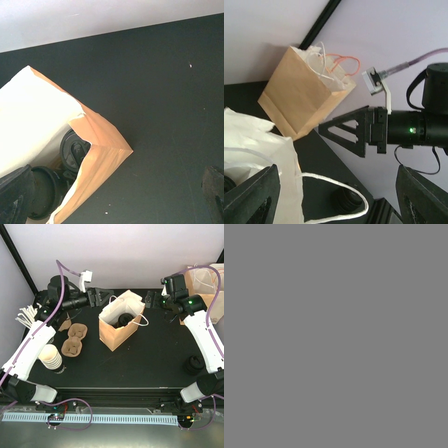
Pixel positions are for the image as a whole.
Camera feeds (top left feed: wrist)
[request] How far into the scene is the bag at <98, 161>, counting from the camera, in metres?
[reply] about 0.183 meters
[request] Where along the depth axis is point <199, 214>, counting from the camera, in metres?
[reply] about 0.337 meters
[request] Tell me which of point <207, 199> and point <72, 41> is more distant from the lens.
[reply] point <72, 41>
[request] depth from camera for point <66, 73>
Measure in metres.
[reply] about 0.536 meters
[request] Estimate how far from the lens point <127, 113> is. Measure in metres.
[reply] about 0.443 meters
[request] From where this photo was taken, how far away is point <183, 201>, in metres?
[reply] about 0.351 meters
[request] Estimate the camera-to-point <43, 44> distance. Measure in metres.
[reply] about 0.604 meters
